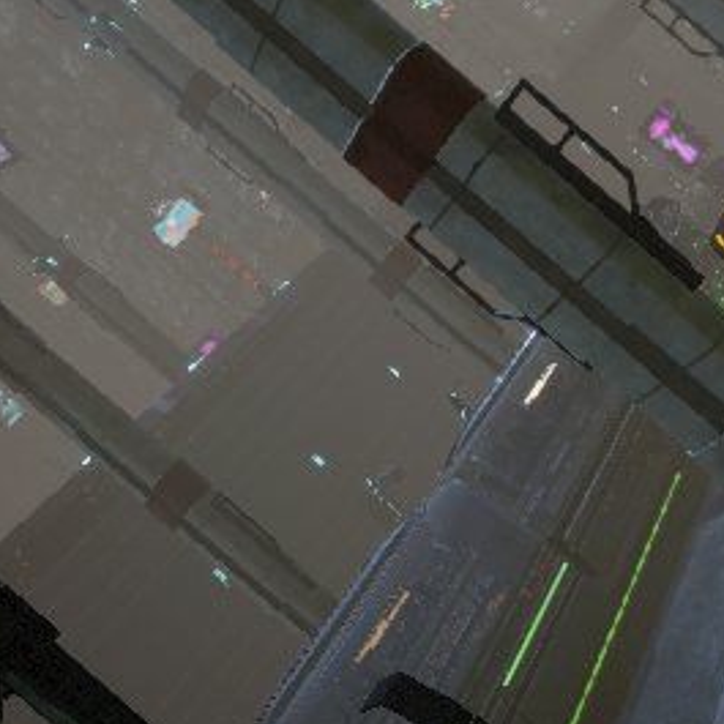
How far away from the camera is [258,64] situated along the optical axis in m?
12.2

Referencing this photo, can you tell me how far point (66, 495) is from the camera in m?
36.9

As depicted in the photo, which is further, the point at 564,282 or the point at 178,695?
the point at 178,695

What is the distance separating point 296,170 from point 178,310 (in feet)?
172

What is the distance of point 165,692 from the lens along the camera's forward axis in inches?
1379

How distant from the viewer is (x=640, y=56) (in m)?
64.2

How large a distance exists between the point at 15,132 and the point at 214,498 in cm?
5795

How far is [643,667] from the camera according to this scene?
20419 mm

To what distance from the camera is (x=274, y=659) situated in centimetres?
3623

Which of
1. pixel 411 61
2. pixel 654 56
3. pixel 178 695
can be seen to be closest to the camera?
pixel 411 61

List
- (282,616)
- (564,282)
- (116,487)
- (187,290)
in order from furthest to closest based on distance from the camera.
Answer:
1. (187,290)
2. (116,487)
3. (282,616)
4. (564,282)

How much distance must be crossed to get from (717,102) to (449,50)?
24.3 meters

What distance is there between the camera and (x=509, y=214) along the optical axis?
1128cm

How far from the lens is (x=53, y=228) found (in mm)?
83924

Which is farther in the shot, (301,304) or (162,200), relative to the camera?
(162,200)

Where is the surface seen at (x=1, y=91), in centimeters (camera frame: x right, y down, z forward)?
(-2704, -2131, 7010)

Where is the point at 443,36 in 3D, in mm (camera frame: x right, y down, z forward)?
(7328, -29504, 75128)

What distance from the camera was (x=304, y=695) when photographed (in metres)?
36.3

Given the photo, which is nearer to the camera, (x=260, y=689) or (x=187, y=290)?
(x=260, y=689)

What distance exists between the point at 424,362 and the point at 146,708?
18.6 m

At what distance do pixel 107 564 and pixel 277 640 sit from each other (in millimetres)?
6893

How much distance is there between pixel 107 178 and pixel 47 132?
581 centimetres

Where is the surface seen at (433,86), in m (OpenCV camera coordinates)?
(0.91, -3.55, 10.76)
